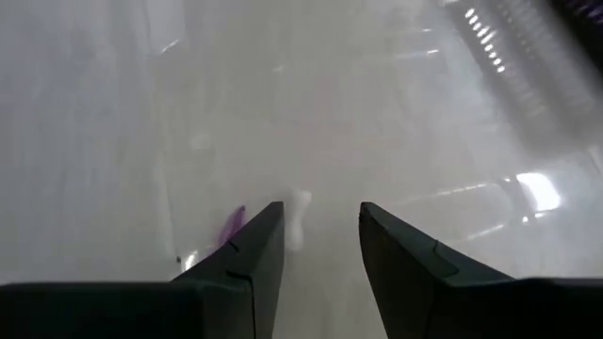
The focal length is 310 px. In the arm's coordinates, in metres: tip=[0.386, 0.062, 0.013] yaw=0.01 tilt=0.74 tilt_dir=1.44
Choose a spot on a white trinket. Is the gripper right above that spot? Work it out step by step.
White trinket: at (295, 234)
Spot straight below the gripper: (319, 228)
Gap right in the image ≈ -0.010 m
Gap up in the image ≈ -0.003 m
Image right, in the arm's axes = (cos(yaw), sin(yaw)) = (cos(0.01), sin(0.01)) = (1.000, 0.010)
Image up, in the arm's axes = (-sin(yaw), cos(yaw)) = (-0.010, 1.000)
Move = gap right × image right + gap up × image up = -0.010 × (1.000, 0.010) + (-0.003) × (-0.010, 1.000) = (-0.010, -0.003) m
Goal = tip + move = (0.386, 0.062) + (-0.010, -0.003) = (0.376, 0.059) m
Length of the move = √((-0.010)² + (-0.003)²) = 0.010 m
Lined up (within 0.02 m)? 0.010 < 0.02, so yes
